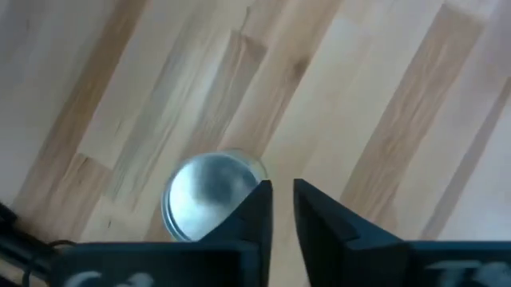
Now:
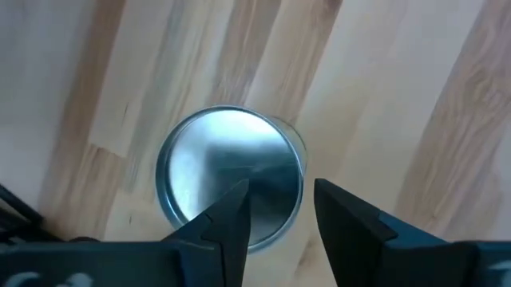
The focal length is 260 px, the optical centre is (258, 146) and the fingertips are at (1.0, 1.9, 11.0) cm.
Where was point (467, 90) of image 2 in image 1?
[382, 147]
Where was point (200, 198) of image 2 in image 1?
[193, 212]
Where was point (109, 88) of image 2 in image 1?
[105, 106]
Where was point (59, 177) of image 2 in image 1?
[41, 180]
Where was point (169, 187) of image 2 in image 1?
[169, 203]
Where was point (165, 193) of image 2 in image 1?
[166, 207]
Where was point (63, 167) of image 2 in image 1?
[47, 172]
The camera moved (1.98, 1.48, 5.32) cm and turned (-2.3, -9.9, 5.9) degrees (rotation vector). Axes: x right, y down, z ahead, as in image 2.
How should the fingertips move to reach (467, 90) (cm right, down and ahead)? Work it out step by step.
Same point in image 1: (382, 147)
Lens distortion: small
Corrected for the turn = (382, 147) rotated by (2.3, 9.9, -5.9) degrees = (442, 119)
Shift in y = 119 - 90 = 29 px
Pixels from centre = 119 - 146 = -27 px
Depth = (focal length * move down - pixels from centre * move ahead) / shift = (260 * 1.48 - (-27) * 5.32) / 29 = (384.8 - (-143.64)) / 29 = 528.44 / 29 = 18.2 cm
Right of the camera ~ 14.9 cm
Down from the camera ~ -4.0 cm
Offset = (right, down, depth) - fingertips = (14.9, -4.0, 18.2) - (1.0, 1.9, 11.0) = (13.9, -5.9, 7.2) cm
Between the fingers? no
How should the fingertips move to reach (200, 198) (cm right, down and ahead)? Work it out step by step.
Same point in image 1: (193, 212)
Lens distortion: small
Corrected for the turn = (193, 212) rotated by (2.3, 9.9, -5.9) degrees = (246, 203)
Shift in x = 246 - 200 = 46 px
Pixels from centre = 246 - 258 = -12 px
Depth = (focal length * move right - pixels from centre * move ahead) / shift = (260 * 1.98 - (-12) * 5.32) / 46 = (514.8 - (-63.84)) / 46 = 578.64 / 46 = 12.6 cm
Right of the camera = (x - centre x) * depth / focal length = (200 - 258) * 12.6 / 260 = -2.8 cm
Down from the camera = (y - centre y) * depth / focal length = (198 - 146) * 12.6 / 260 = 2.5 cm
Offset = (right, down, depth) - fingertips = (-2.8, 2.5, 12.6) - (1.0, 1.9, 11.0) = (-3.8, 0.6, 1.6) cm
Between the fingers? maybe
